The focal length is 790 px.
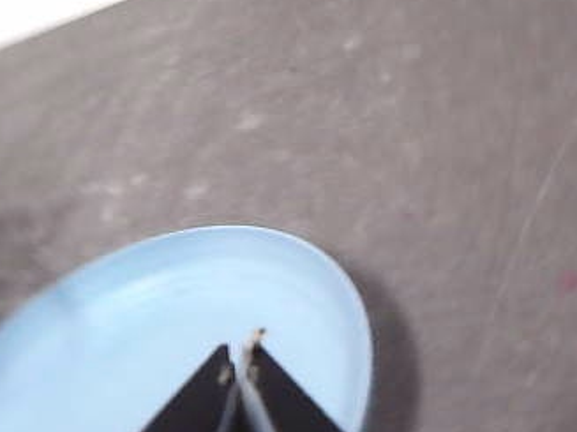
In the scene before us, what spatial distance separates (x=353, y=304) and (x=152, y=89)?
1.132ft

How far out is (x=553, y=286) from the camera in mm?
290

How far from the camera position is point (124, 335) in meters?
0.359

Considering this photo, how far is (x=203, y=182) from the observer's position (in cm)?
44.6

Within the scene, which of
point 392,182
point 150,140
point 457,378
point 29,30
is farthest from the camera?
point 29,30

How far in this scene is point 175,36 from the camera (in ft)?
2.152

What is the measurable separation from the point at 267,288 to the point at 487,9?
237mm

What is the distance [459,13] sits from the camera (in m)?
0.483

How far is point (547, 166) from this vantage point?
0.341 metres

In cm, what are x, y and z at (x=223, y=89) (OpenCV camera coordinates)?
(-4.4, -8.6, 53.6)

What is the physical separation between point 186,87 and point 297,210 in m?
0.210

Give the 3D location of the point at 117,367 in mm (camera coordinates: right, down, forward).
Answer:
(-75, 66, 344)

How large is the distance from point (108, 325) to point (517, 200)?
0.189 m

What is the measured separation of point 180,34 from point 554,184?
403mm

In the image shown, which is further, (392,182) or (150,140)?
(150,140)

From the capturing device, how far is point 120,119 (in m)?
0.563

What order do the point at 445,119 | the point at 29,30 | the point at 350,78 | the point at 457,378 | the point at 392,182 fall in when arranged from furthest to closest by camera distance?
1. the point at 29,30
2. the point at 350,78
3. the point at 445,119
4. the point at 392,182
5. the point at 457,378

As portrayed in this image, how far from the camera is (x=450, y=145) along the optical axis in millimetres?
379

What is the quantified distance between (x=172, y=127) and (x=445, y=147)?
8.13 inches

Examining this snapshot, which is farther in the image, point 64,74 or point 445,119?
point 64,74

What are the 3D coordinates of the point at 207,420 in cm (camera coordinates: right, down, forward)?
(-1.0, 2.6, 10.0)

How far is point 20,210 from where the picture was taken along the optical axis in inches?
20.19

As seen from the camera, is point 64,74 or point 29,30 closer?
point 64,74
